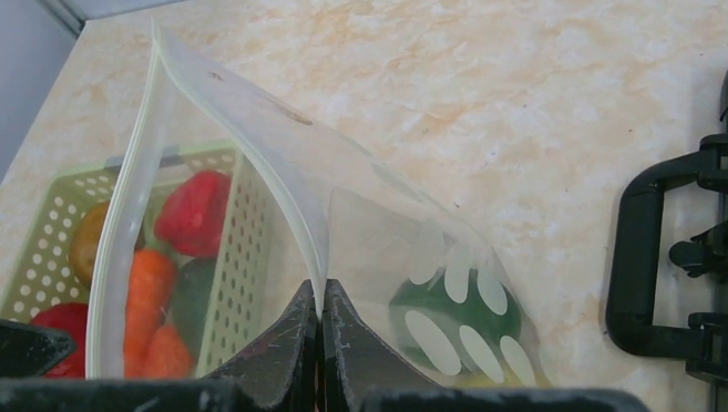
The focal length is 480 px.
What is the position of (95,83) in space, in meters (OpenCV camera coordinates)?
(-0.367, -0.167, 0.636)

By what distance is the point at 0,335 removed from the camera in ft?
0.708

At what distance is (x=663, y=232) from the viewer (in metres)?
0.340

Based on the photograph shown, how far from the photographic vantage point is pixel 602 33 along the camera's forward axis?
1.451ft

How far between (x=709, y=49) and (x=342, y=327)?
44.1 cm

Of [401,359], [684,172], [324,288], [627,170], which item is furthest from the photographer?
[627,170]

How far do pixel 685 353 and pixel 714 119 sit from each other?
7.85 inches

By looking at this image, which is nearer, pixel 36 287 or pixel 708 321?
pixel 708 321

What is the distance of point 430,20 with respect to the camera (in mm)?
512

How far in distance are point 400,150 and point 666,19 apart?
0.253 meters

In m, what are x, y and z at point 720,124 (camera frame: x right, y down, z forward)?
(0.263, -0.060, 0.370)

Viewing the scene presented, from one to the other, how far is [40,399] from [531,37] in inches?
19.61

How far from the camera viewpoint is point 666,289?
12.65 inches

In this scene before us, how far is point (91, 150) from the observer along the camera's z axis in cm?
56.9

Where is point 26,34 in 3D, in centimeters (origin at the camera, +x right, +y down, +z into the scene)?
(-50.5, -25.6, 68.8)

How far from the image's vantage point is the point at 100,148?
1.850 ft

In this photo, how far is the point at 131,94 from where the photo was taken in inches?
23.67

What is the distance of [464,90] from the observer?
45.4cm

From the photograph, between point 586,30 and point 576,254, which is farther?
point 586,30

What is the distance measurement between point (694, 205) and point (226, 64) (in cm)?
48.6

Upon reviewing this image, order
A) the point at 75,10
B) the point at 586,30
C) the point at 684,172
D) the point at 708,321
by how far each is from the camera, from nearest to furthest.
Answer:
the point at 708,321 → the point at 684,172 → the point at 586,30 → the point at 75,10

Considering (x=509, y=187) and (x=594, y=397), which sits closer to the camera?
(x=594, y=397)

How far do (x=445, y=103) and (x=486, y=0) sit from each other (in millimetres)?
136
